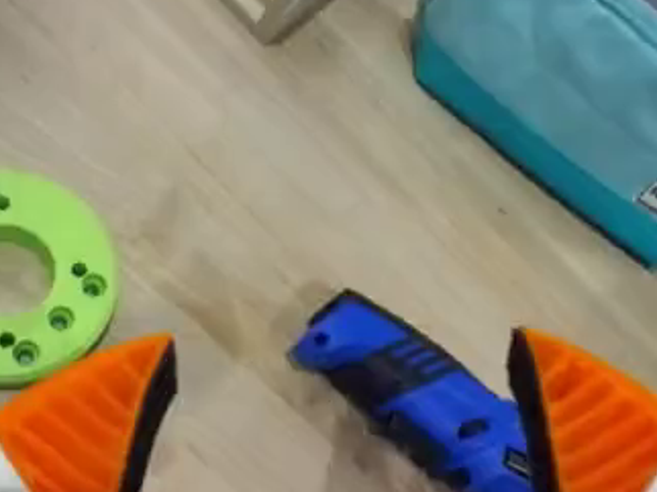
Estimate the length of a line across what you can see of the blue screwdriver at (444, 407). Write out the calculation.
Real size ≈ 4.8 cm
Endpoints: (409, 454), (470, 375)
Size in pixels = √((470 − 409)² + (454 − 375)²) = 100 px
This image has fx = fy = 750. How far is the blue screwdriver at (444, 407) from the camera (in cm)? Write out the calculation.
Depth = focal length × real size / size in pixels = 750 × 4.8 / 100 = 36.0 cm
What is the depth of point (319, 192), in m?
0.387
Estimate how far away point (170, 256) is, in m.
0.345
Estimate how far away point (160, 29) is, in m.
0.371
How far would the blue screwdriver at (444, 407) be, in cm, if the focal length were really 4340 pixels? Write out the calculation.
Depth = focal length × real size / size in pixels = 4340 × 4.8 / 100 = 208.3 cm
